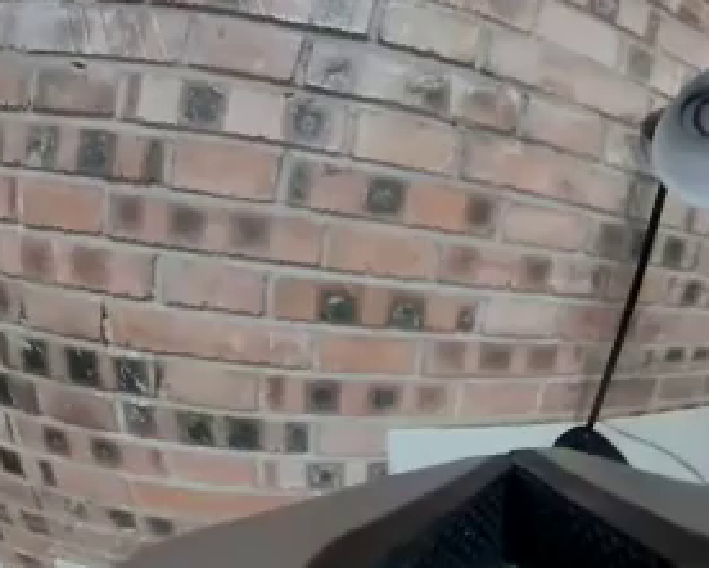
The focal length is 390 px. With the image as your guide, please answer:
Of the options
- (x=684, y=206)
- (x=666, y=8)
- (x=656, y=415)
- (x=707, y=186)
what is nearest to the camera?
(x=707, y=186)

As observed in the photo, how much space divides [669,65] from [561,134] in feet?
0.681

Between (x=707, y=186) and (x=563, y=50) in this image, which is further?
(x=563, y=50)

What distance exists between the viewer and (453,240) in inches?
16.76

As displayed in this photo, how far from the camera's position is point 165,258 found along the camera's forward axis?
42.9 centimetres

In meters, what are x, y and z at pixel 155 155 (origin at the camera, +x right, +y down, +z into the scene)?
(-0.209, -0.124, 0.398)

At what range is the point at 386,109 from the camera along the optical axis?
385 millimetres

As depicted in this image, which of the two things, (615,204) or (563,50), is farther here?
(615,204)

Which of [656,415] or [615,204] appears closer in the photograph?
[615,204]

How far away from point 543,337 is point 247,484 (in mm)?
436

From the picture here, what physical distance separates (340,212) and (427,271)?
116mm

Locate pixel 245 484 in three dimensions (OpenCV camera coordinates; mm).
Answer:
(-154, 259, 511)

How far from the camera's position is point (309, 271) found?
43.4 centimetres

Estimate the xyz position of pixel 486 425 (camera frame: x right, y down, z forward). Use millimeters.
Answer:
(171, 199, 498)

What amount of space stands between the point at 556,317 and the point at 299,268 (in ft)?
1.062

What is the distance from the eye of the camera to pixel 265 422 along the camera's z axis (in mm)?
485

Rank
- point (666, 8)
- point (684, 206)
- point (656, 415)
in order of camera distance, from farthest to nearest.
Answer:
point (656, 415) > point (684, 206) > point (666, 8)

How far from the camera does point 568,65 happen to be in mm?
363

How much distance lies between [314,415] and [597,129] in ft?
1.628

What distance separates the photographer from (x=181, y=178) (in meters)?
0.405

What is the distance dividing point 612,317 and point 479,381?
0.214 m

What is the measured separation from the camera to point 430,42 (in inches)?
14.26

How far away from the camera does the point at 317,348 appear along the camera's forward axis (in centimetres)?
45.9
